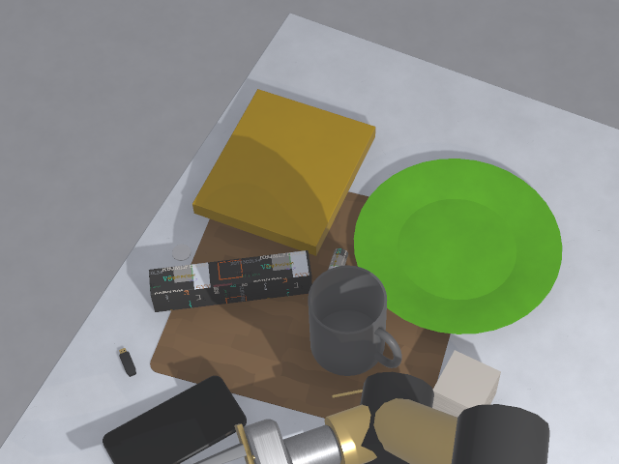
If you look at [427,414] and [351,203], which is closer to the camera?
[427,414]

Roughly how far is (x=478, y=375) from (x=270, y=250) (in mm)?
328

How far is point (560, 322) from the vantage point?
1566 mm

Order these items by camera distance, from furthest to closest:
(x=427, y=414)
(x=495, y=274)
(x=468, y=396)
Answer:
(x=495, y=274)
(x=468, y=396)
(x=427, y=414)

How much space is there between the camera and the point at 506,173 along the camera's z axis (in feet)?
5.47

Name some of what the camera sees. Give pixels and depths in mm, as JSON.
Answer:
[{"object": "box", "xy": [230, 281], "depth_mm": 1555}, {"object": "mug", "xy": [349, 311], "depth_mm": 1576}]

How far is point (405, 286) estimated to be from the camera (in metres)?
1.59

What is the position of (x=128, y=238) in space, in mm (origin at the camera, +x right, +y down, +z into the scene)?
(-346, 12, 2430)

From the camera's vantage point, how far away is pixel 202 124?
257.3 cm

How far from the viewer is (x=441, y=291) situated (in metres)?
1.59

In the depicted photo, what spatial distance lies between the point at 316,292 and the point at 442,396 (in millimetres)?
191

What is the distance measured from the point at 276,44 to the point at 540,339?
0.58 metres

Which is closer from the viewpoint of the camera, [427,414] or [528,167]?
[427,414]

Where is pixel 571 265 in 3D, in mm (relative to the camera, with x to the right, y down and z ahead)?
(331, 42, 1610)

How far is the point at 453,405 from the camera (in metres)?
1.46

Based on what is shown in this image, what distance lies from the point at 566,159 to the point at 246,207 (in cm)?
43.4

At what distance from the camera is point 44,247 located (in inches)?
95.38

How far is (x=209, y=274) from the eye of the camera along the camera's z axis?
1562 mm
